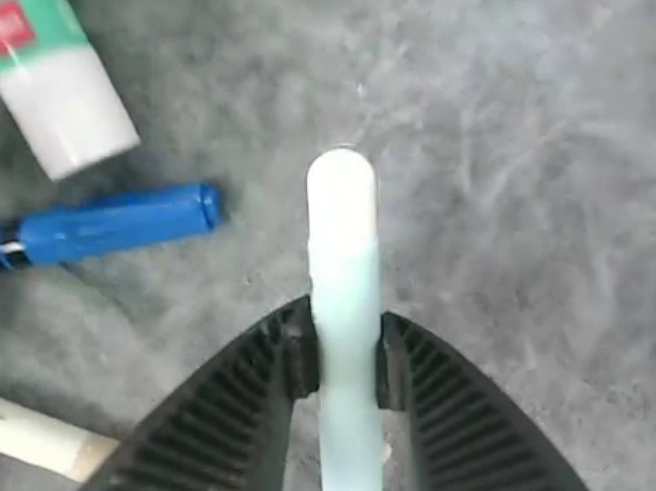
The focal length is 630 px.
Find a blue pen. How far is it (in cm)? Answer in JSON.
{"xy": [108, 228], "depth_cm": 13.2}
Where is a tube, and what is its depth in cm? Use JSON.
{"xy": [30, 41], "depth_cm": 11.9}
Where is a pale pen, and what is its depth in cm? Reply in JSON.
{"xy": [345, 239], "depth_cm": 10.8}
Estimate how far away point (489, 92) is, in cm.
14.4
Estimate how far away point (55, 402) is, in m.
0.15
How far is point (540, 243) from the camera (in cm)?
14.9
